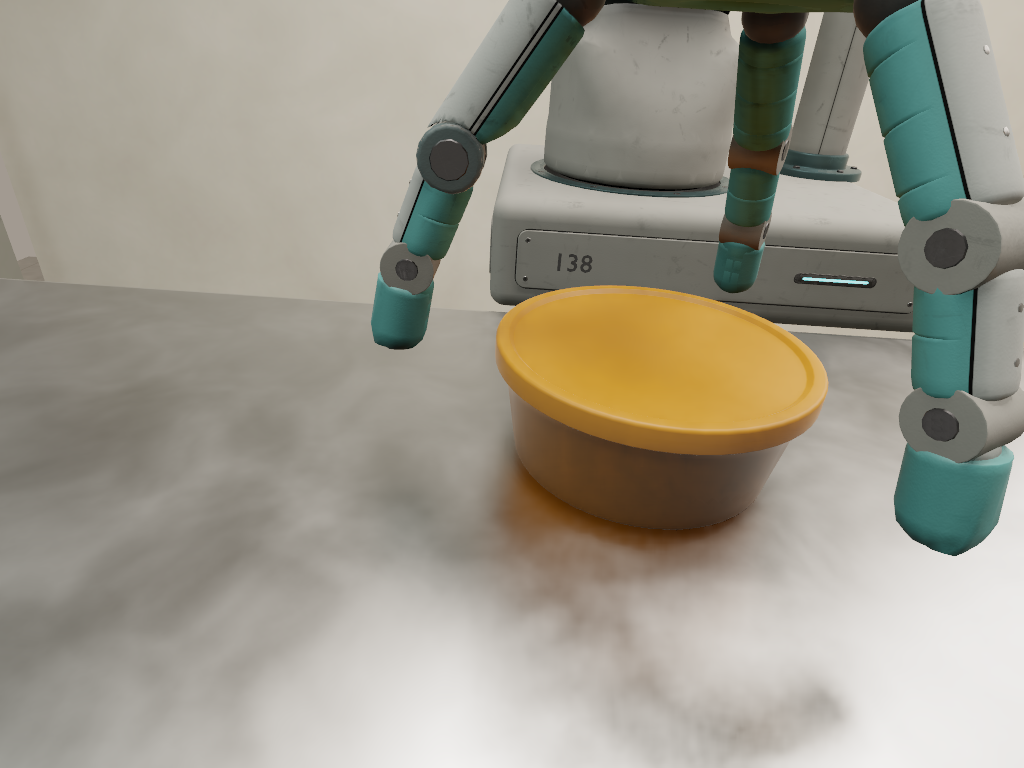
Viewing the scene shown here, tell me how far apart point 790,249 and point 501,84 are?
30.3cm

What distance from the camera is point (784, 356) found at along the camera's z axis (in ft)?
0.757

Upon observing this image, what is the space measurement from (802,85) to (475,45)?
3.293ft

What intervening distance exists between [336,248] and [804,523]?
2.106 meters

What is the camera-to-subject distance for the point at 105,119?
1.935 meters

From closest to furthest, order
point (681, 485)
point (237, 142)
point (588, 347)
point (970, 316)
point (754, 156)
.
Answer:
point (970, 316)
point (681, 485)
point (588, 347)
point (754, 156)
point (237, 142)

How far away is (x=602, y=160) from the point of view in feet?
1.468

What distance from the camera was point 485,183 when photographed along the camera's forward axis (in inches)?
78.52

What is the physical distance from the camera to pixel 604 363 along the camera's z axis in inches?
8.53

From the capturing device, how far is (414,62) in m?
1.825

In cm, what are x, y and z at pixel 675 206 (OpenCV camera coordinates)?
(11.4, -12.4, 41.7)

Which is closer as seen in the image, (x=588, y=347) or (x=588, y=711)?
(x=588, y=711)

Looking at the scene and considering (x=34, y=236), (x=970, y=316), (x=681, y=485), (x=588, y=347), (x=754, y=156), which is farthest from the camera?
(x=34, y=236)

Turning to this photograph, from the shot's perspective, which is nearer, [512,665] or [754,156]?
[512,665]

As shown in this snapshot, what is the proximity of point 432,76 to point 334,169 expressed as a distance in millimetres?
443

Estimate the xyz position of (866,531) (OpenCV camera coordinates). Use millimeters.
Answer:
(129, 54, 218)

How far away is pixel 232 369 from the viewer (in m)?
0.293

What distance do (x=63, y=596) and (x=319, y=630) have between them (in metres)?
0.076

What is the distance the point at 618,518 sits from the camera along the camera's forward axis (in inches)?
8.29

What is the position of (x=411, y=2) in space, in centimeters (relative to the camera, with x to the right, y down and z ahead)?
(-29.5, -111.9, 174.8)

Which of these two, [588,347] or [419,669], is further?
[588,347]

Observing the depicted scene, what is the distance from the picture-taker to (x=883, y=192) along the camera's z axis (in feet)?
6.453

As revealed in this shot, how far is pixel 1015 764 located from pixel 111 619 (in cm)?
23.9
